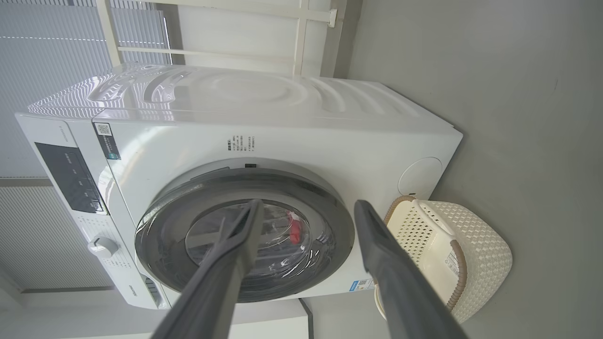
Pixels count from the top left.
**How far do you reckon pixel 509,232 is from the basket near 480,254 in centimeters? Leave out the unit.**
11.5

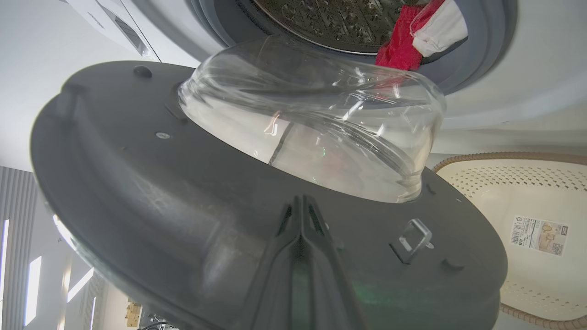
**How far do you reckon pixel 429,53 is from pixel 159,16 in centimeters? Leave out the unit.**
37.3

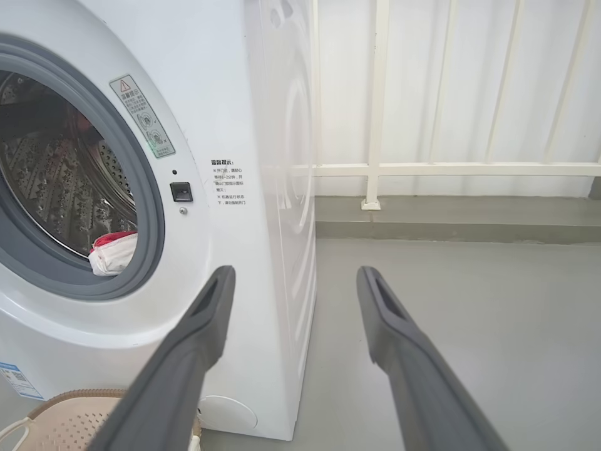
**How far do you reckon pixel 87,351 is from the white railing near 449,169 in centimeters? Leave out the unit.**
111.6

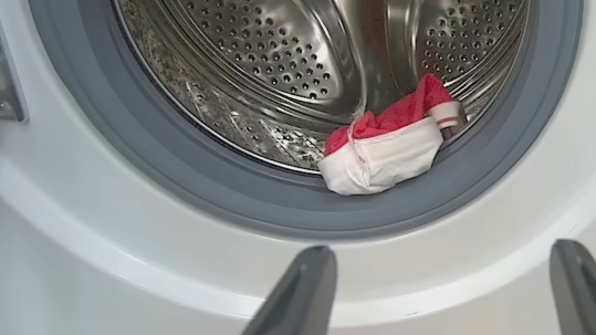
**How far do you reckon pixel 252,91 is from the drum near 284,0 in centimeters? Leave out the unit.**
12.3

